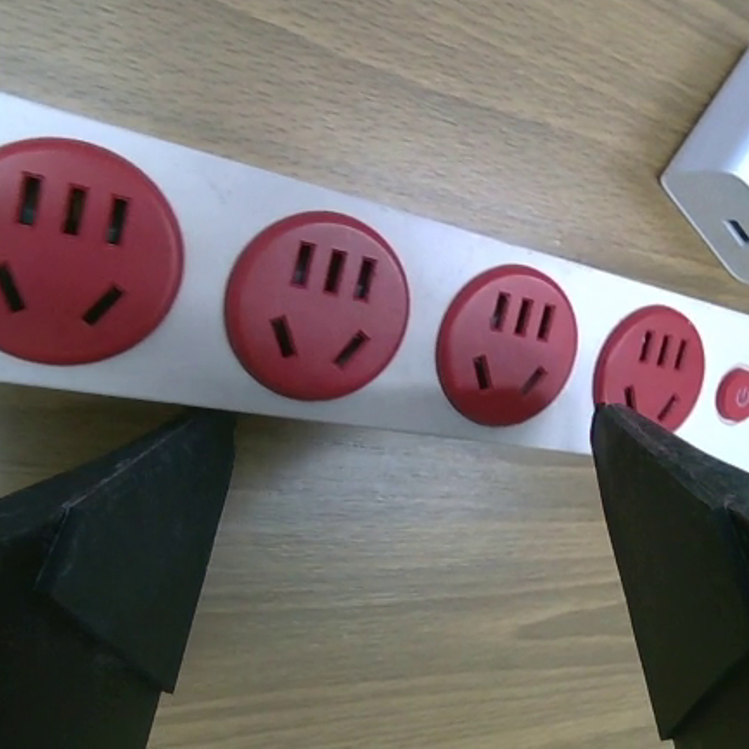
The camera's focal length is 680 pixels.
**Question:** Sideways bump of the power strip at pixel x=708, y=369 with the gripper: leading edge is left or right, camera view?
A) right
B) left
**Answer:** A)

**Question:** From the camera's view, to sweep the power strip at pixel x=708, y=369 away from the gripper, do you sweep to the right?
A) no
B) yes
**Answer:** B)

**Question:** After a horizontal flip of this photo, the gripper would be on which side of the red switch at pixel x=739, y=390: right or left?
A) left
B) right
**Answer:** B)

